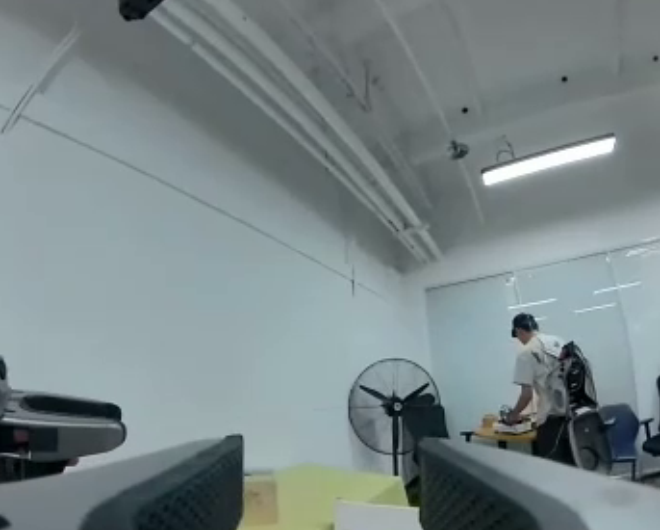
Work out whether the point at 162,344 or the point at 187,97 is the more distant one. the point at 187,97
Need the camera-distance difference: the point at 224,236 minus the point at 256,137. -1.7 feet
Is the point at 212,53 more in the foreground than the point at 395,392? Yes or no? yes
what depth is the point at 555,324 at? 9.0 feet
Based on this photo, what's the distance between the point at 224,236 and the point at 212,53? 3.4 feet
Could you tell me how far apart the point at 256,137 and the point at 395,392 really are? 7.8 feet
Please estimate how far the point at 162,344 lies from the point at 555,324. 11.9 feet
